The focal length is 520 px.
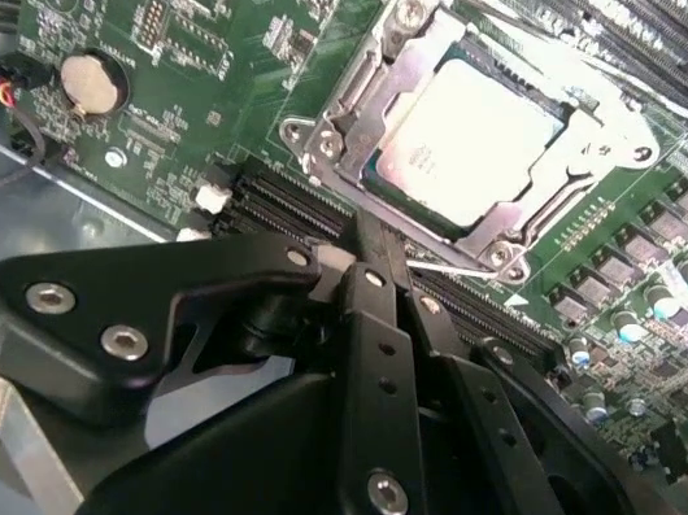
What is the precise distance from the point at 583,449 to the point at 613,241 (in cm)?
9.8

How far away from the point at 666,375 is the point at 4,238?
0.249 metres

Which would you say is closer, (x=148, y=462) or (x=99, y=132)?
(x=148, y=462)

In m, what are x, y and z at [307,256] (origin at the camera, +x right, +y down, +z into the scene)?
(-0.009, 0.000, 0.120)

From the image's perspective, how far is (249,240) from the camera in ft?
0.363

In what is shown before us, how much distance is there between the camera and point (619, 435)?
22.6cm

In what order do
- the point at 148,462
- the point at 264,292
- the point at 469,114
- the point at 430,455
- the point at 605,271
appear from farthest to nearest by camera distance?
the point at 605,271, the point at 469,114, the point at 264,292, the point at 430,455, the point at 148,462

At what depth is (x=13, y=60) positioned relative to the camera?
0.168m

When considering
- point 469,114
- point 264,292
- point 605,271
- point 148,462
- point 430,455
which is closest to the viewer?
point 148,462

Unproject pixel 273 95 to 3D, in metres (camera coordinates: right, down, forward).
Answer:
(-0.023, -0.053, 0.169)

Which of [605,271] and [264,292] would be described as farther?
[605,271]

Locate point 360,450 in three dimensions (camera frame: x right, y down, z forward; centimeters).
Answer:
(0.2, 2.6, 6.9)

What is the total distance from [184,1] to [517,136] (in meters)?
0.109

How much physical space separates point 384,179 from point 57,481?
13.1 cm

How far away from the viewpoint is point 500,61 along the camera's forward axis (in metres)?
0.147

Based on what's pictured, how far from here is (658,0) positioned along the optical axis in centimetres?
13.6

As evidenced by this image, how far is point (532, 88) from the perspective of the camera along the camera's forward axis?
150 millimetres

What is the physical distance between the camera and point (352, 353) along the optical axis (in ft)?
0.291

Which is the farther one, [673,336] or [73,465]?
[673,336]

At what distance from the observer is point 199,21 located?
0.525ft

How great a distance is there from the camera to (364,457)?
6.8 cm

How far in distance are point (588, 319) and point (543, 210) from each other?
0.055 m

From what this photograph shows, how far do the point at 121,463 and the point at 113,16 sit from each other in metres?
0.149
